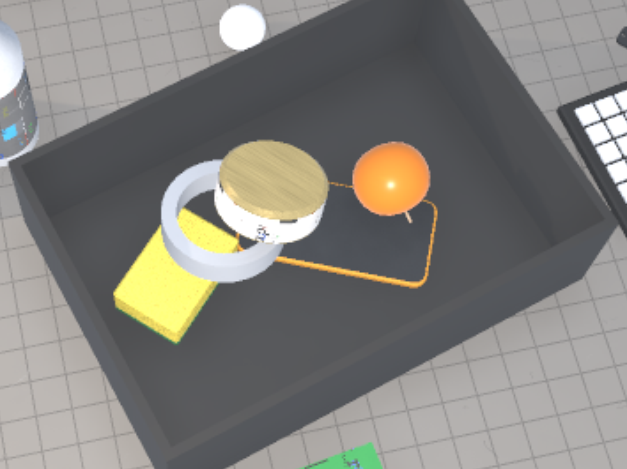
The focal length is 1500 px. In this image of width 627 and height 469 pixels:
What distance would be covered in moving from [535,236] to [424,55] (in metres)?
0.187

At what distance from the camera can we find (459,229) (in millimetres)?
1249

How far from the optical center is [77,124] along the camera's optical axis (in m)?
1.265

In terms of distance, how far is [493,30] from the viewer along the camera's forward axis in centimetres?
132.6

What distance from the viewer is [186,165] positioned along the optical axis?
1.254 meters

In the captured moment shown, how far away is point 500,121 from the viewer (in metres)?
1.224

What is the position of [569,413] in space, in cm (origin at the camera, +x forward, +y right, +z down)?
(120.0, 20.1, 14.1)

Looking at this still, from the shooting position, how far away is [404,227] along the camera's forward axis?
4.061 feet

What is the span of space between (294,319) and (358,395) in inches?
3.18

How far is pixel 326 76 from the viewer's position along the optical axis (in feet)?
4.194

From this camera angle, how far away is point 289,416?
3.678 feet

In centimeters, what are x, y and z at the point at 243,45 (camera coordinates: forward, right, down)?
(127.7, -6.0, -16.2)

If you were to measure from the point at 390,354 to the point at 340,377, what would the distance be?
4.4cm

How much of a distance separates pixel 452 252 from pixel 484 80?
0.143 meters
